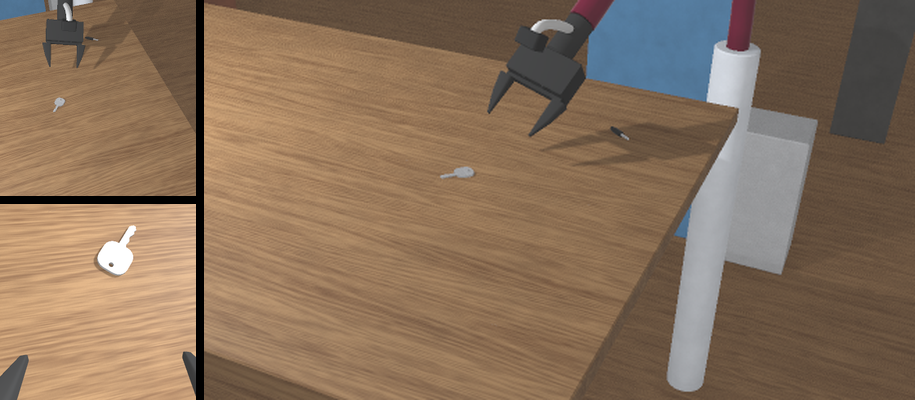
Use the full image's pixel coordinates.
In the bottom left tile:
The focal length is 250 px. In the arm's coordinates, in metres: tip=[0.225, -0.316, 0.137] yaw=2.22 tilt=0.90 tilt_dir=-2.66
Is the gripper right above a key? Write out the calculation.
Key: pixel (117, 254)
Where the gripper would land, going straight down: (89, 362)
Error right in the image: about 0.021 m
Error up in the image: about 0.079 m
Image right, in the arm's axes = (cos(yaw), sin(yaw)) = (cos(2.22), sin(2.22)) = (-0.605, 0.797)
Image up, in the arm's axes = (-sin(yaw), cos(yaw)) = (-0.797, -0.605)
Move = error right * image right + error up * image up = 0.021 * (-0.605, 0.797) + 0.079 * (-0.797, -0.605) = (-0.076, -0.031) m
Goal = tip + move = (0.225, -0.316) + (-0.076, -0.031) = (0.149, -0.347) m
Length of the move = sqrt((-0.076)^2 + (-0.031)^2) = 0.082 m
Lined up (within 0.02 m)? 0.082 >= 0.02, so no
